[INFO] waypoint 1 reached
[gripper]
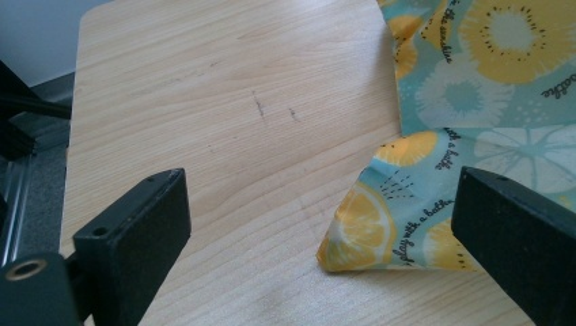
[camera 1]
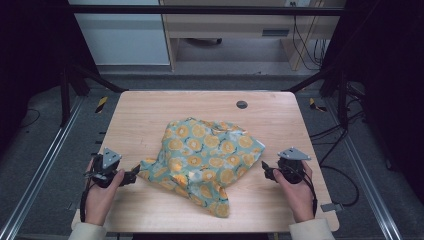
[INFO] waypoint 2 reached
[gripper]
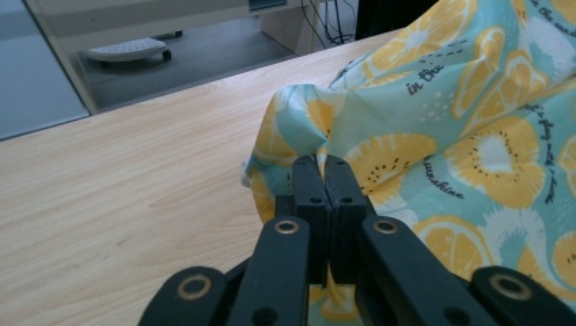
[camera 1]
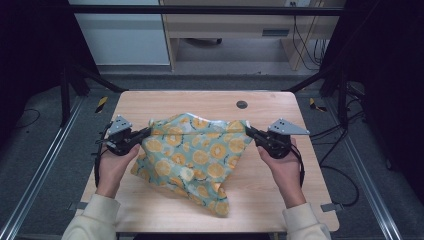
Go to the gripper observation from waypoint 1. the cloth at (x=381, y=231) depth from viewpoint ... 5 inches
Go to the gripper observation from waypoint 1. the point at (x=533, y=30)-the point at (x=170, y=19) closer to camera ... the point at (x=533, y=30)
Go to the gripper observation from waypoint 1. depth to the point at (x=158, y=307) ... 6 inches
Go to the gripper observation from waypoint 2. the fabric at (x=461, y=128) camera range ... 6 inches
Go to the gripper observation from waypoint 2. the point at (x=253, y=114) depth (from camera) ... 15 inches
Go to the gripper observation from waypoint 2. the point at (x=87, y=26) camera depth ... 42 inches
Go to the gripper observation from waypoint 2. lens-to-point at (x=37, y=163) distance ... 12 inches
